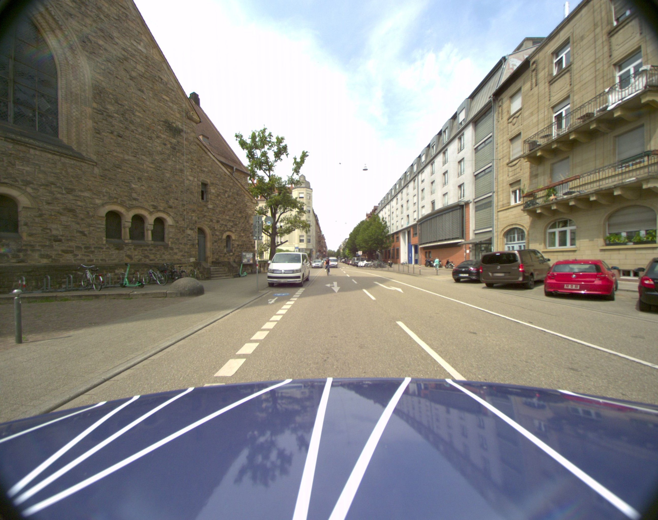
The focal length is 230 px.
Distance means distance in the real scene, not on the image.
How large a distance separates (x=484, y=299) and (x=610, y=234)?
29.2 ft

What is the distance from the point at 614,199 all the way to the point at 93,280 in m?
24.4

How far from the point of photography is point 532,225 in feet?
53.6

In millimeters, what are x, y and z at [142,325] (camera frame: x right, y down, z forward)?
(-4655, 1559, 5737)

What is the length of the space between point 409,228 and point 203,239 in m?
37.1

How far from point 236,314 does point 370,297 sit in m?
5.28

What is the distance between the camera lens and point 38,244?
927 centimetres

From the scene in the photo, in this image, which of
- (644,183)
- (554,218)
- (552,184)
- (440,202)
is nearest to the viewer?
(644,183)

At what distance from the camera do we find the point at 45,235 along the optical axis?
9.40 metres

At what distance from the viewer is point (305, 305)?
816 cm

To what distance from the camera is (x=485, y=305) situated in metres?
8.25

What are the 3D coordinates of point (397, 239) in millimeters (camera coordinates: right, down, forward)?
(15206, -5301, 52388)

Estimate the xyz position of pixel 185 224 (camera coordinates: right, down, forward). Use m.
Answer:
(-9.15, -2.37, 14.61)

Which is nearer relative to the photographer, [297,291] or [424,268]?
[297,291]

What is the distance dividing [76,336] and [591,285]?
14552mm

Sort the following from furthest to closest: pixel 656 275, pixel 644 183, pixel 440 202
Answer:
pixel 440 202, pixel 644 183, pixel 656 275

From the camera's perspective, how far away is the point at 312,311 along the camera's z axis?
7327 mm

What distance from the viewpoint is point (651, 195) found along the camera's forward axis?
10.2m

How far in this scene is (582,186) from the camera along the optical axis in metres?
13.0

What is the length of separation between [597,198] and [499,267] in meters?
6.32

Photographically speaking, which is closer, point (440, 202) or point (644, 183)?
point (644, 183)

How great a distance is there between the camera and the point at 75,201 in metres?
10.2

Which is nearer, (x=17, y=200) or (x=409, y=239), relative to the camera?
(x=17, y=200)
